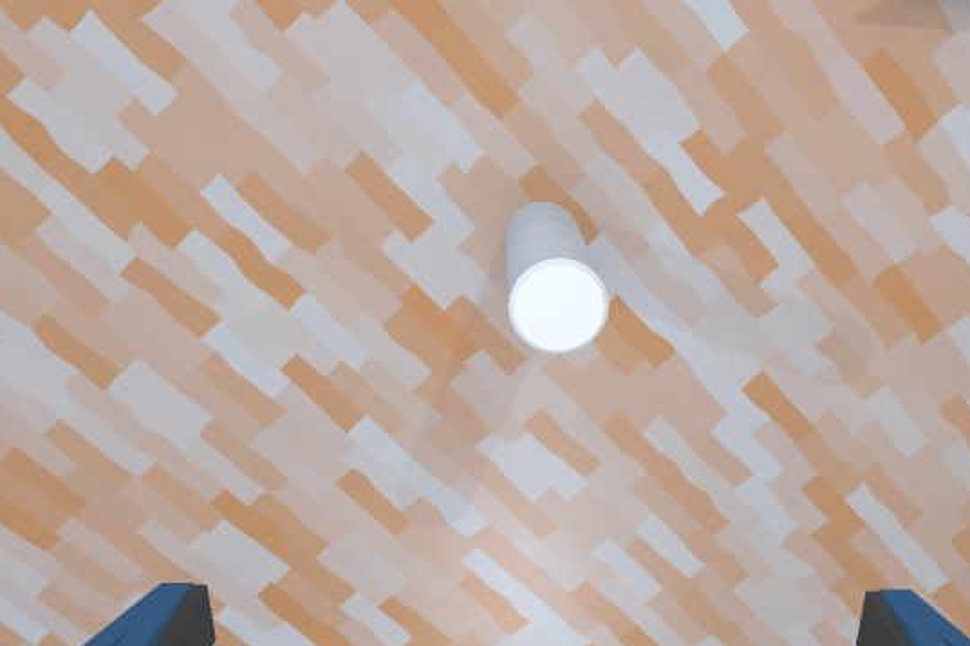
EE-frame delta to the cylinder located at (553, 280) (mm; use signs: + is right and down and forward)	[+3, -7, +122]
wrist-cam TCP alignment to pixel (235, 103) (mm; positive means right and down)	[-107, -47]
pixel (589, 567) sideways distance from gripper (mm; positive means right)	+21
distance from fingertips to pixel (300, 439) (mm)	239
end effector advance needed to reach pixel (235, 103) (mm)	204
